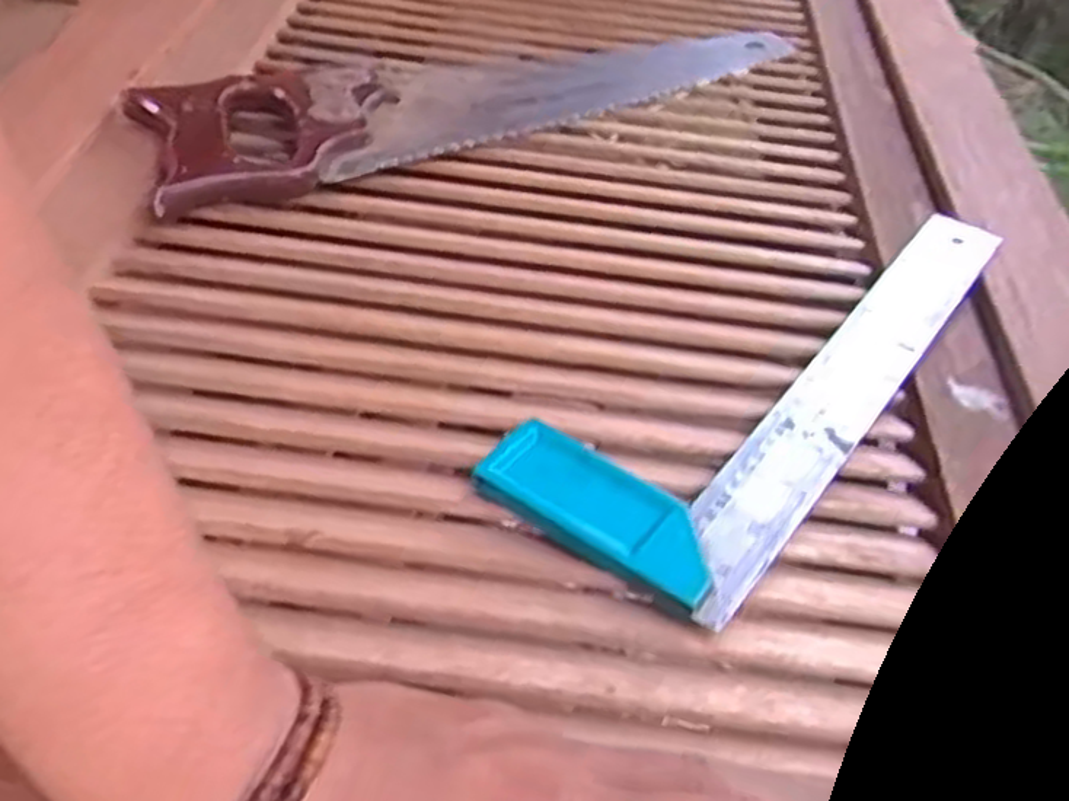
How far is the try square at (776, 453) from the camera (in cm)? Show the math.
Endpoints: (947, 216), (659, 604)
Actual size ≈ 21.7 cm
Size in pixels = √((947 − 659)² + (604 − 216)²) = 483 px
Focal length ≈ 1030 px
Depth = focal length × actual size ÷ size in pixels = 1030 × 21.7 ÷ 483 = 46.3 cm
